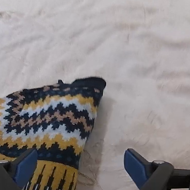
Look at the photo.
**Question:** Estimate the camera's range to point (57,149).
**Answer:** 19.4 centimeters

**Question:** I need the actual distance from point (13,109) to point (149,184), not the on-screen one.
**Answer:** 24.0 centimeters

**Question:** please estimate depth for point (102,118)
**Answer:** 25.4 centimeters

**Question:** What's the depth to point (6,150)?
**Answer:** 21.7 centimeters

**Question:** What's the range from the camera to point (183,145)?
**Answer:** 21.6 centimeters

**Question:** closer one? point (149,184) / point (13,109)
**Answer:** point (149,184)

